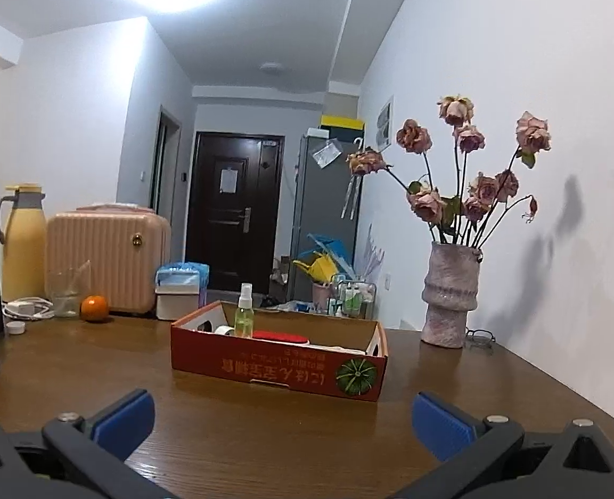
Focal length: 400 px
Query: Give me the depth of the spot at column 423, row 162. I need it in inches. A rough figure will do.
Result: Maybe 71 inches.
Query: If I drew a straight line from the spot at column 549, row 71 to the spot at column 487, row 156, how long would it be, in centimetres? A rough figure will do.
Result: About 40 centimetres apart.
